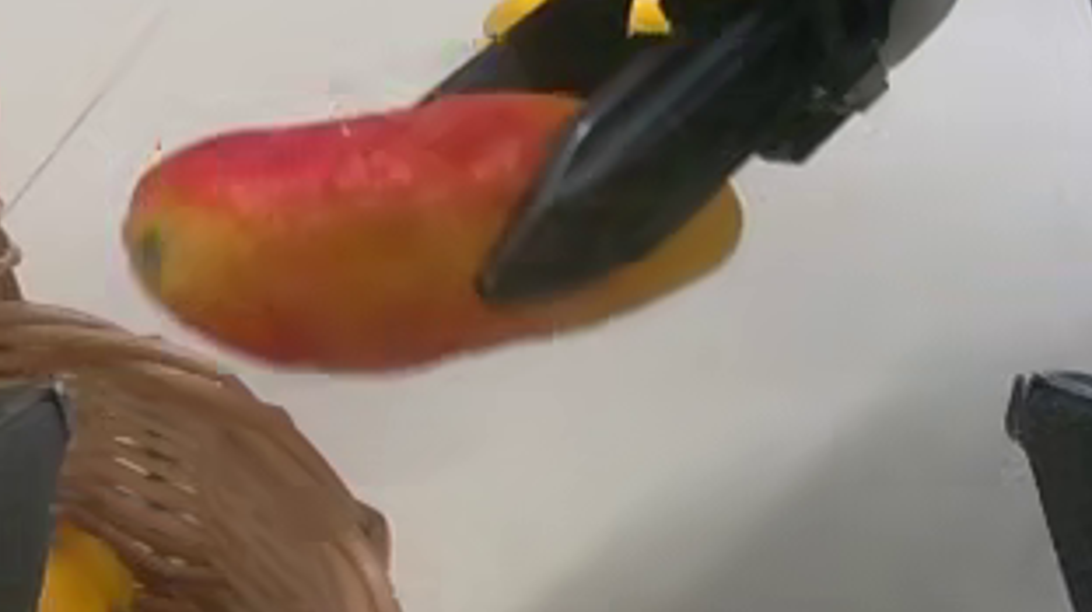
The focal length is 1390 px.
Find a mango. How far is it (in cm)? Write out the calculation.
Position in the image: (327, 246)
Endpoints: (413, 110), (453, 356)
Size in pixels = sqrt((453 - 413)^2 + (356 - 110)^2) = 249 px
Actual size ≈ 4.1 cm
Distance from the camera = focal length * actual size / size in pixels = 1390 * 4.1 / 249 = 22.9 cm
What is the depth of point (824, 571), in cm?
36.0
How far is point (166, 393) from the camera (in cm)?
27.1
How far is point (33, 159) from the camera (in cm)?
54.2
